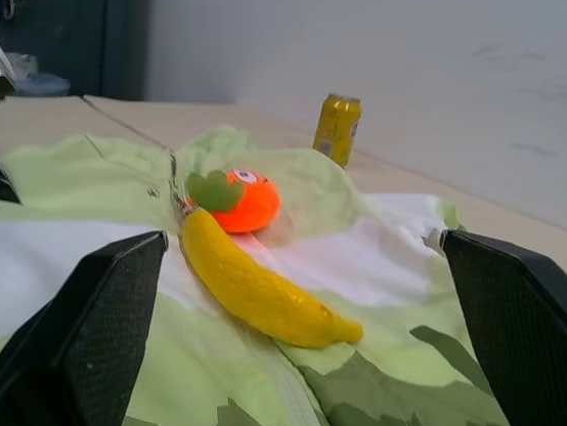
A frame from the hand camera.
What's the range from the camera to the spot at (105, 165), in inches? A rough figure will do. Looking through the camera, the spot at (105, 165) is about 15 in away.
How far back from the lens is the spot at (105, 156), in inches? A rough figure will do. The distance from the camera to the spot at (105, 156) comes out to 15 in.
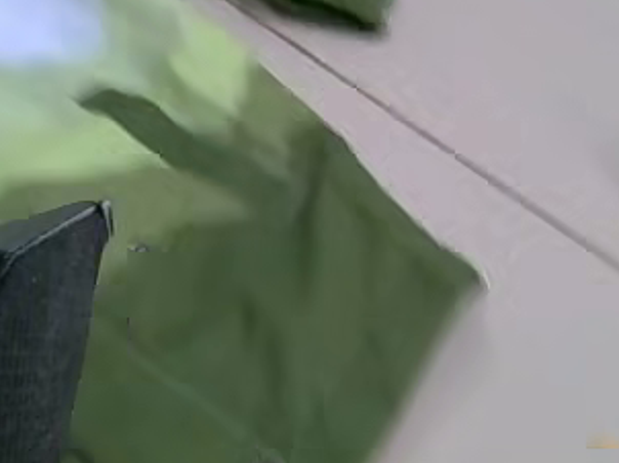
What's the range from the camera to the spot at (271, 232), in inches? A rough figure will do. Looking through the camera, the spot at (271, 232) is about 11 in away.
How far back from the lens is the spot at (447, 171), in inches? A rough figure will do. The distance from the camera to the spot at (447, 171) comes out to 14 in.
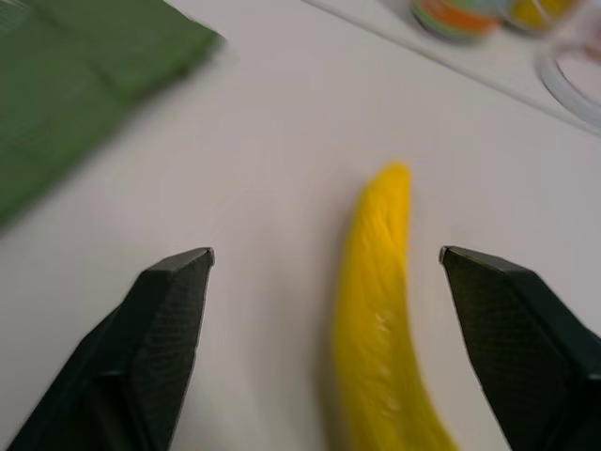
What's the range from the camera to the spot at (28, 169), in inches? A rough figure will do. Looking through the camera, the spot at (28, 169) is about 5 in away.
How far back from the lens is the spot at (562, 103), in inches? A rough figure will do. The distance from the camera to the spot at (562, 103) comes out to 10 in.
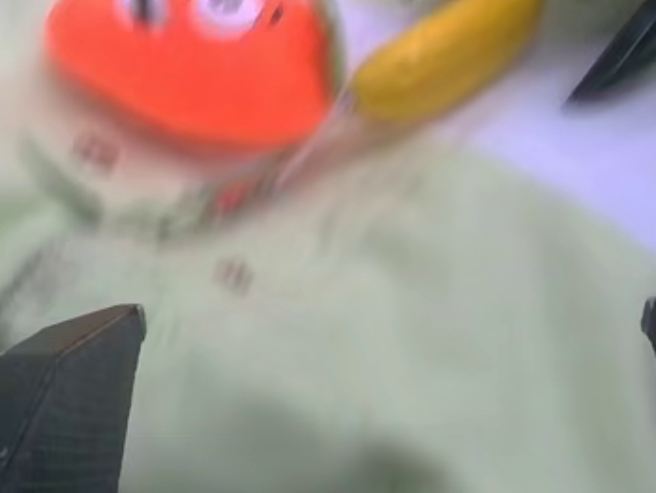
What's the range from the camera to the spot at (377, 79), in inches? A rough figure will do. Looking through the camera, the spot at (377, 79) is about 10 in away.
How far back from the lens is the spot at (51, 396), in inches? A rough figure will do. The distance from the camera to the spot at (51, 396) comes out to 3 in.
